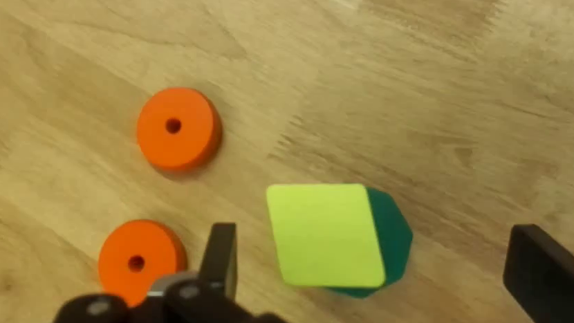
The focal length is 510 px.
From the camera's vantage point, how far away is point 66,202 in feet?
0.756

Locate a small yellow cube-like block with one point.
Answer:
(326, 236)

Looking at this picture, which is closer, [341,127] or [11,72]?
[341,127]

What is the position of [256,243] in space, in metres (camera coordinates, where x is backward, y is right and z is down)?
(-0.214, -0.013, 0.035)

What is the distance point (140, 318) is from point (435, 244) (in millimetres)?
131

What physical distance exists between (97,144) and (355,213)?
0.136m

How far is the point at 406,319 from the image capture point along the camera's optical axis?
0.200m

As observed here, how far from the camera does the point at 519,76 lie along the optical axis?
0.211 m

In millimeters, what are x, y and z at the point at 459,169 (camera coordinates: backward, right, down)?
(-207, 70, 3)

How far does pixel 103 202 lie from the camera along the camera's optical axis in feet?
0.747

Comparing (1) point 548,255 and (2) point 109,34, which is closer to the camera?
(1) point 548,255

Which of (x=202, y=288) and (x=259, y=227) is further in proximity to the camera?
(x=259, y=227)

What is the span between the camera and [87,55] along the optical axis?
0.795 feet

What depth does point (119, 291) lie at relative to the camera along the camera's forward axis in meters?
0.208

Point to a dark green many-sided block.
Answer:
(397, 236)

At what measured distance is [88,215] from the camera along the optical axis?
0.228m

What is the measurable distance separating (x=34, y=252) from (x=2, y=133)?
0.199ft

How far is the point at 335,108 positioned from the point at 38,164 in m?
0.140

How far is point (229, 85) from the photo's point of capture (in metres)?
0.229
